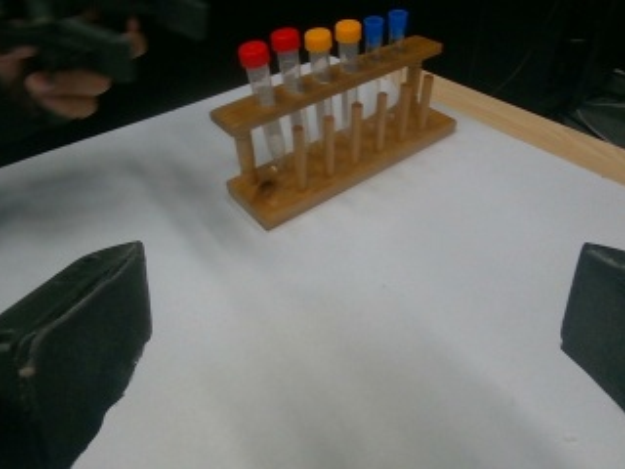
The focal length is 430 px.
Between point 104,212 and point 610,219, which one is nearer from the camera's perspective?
point 610,219

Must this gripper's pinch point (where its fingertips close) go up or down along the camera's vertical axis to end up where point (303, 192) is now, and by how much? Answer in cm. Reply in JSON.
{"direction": "up", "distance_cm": 4.5}

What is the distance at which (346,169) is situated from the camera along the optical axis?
15.23 inches

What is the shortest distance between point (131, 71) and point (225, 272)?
0.151 m

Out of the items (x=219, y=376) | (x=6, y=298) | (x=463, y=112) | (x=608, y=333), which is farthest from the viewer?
(x=463, y=112)

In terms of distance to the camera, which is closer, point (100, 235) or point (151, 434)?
point (151, 434)

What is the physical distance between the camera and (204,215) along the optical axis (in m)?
0.371

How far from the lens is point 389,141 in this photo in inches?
16.24

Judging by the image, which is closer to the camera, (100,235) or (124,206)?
(100,235)

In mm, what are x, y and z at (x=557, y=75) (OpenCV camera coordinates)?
(853, -554, 1469)

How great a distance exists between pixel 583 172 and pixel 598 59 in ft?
4.494

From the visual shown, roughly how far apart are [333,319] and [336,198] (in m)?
0.130

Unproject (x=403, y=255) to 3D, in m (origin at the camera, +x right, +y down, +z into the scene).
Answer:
(0.070, 0.016, 0.328)

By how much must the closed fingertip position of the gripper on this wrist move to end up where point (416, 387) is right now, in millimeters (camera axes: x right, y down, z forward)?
(53, 82, 137)

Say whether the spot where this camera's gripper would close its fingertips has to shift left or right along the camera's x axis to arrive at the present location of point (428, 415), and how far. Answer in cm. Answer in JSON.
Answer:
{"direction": "right", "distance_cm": 5.7}

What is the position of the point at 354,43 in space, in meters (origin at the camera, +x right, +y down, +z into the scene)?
(0.035, -0.160, 0.356)

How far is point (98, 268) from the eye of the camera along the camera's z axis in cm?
7.7

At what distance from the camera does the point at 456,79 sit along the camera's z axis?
1564mm

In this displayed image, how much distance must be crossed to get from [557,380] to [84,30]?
1.104 ft

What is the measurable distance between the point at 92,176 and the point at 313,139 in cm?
22.8

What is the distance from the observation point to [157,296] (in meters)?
0.308

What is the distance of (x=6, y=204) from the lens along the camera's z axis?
39.5 centimetres

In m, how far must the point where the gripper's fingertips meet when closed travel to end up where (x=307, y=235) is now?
0.237

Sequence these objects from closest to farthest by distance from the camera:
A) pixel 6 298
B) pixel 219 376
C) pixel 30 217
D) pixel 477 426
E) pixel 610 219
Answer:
pixel 477 426 < pixel 219 376 < pixel 6 298 < pixel 610 219 < pixel 30 217

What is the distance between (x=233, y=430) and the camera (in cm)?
23.6

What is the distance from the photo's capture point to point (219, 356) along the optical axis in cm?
27.0

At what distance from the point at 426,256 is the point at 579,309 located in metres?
0.247
